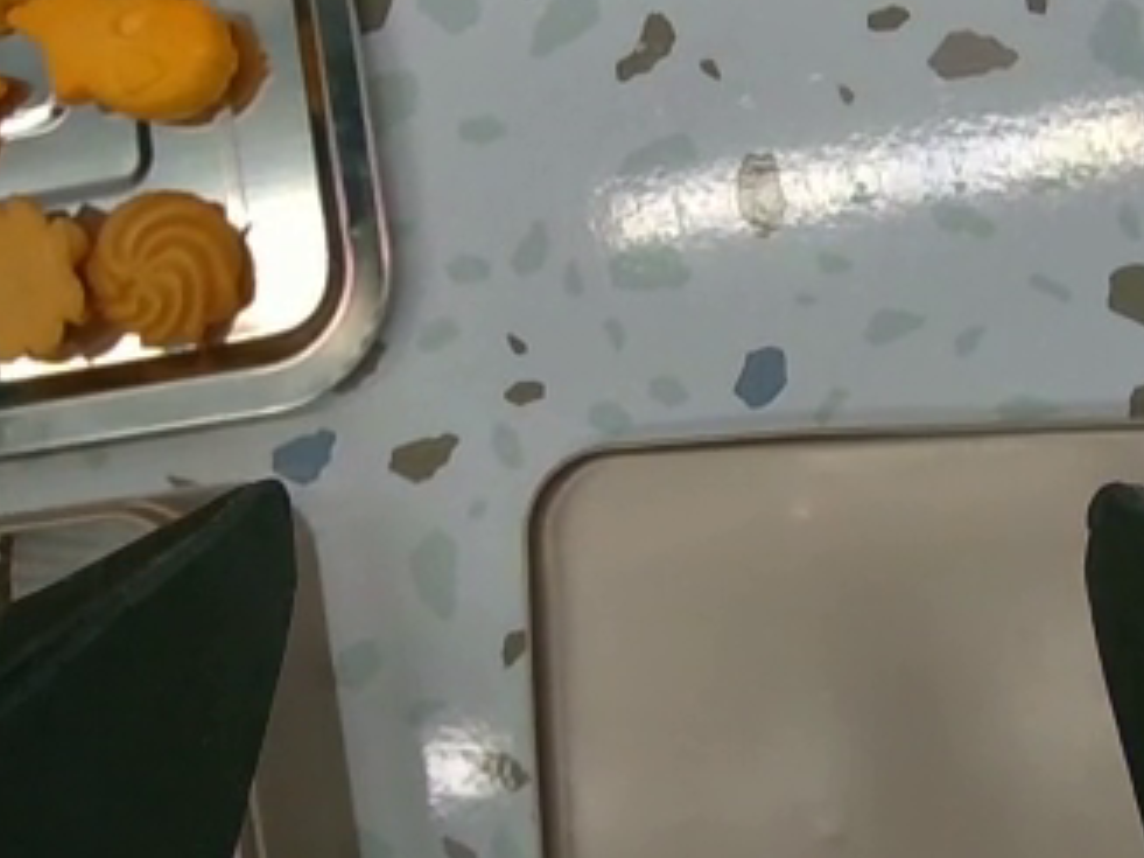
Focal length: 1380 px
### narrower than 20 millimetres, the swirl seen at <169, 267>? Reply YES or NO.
NO

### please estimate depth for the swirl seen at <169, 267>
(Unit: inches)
13.7 inches

